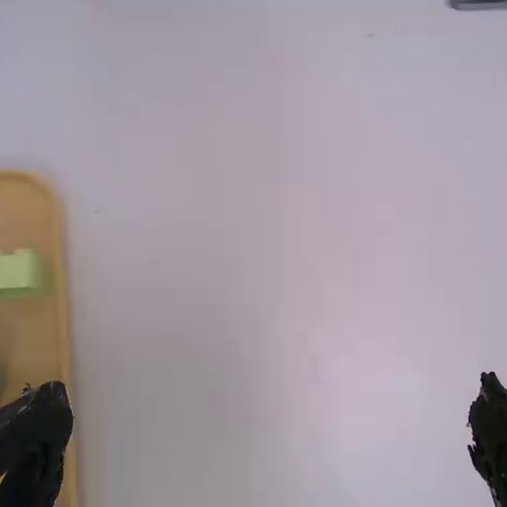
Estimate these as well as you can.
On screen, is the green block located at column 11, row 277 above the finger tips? Yes.
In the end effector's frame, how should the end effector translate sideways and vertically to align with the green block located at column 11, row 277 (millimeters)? 149 mm left, 42 mm down.
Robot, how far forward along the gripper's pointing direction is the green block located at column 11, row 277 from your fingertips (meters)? 0.137 m.
